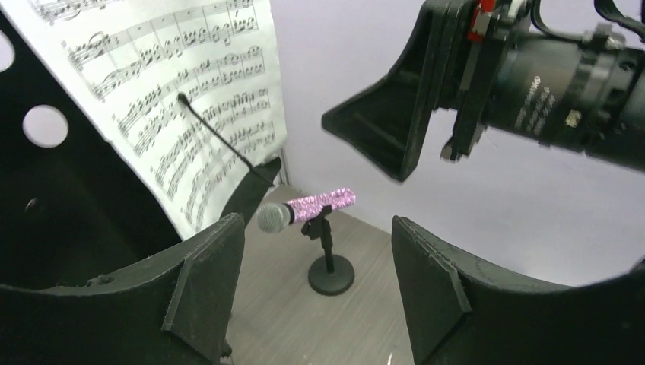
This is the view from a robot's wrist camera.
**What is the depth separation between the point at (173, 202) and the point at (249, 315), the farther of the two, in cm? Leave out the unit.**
47.8

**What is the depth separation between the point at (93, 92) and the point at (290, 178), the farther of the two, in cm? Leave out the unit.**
88.3

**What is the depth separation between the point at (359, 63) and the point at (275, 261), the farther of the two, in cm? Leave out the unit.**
14.4

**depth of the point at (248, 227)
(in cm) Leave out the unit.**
92.6

